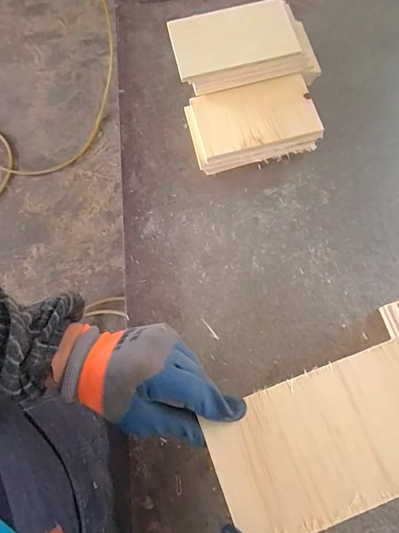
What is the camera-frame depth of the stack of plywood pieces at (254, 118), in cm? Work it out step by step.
Edge pixels: (192, 138), (315, 108)
Real size across the line of sight ≈ 20.7 cm
Size in the image = √((315 − 192)² + (138 − 108)²) = 127 px
Focal length ≈ 390 px
Distance = focal length × real size / size in the image = 390 × 20.7 / 127 = 63.6 cm
